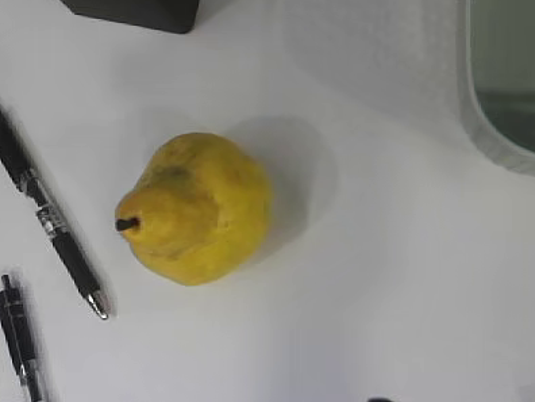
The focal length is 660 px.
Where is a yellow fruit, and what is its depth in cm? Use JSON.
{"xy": [193, 218], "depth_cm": 28.9}
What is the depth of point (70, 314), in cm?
37.9
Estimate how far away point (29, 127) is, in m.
0.389
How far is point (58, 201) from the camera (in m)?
0.383
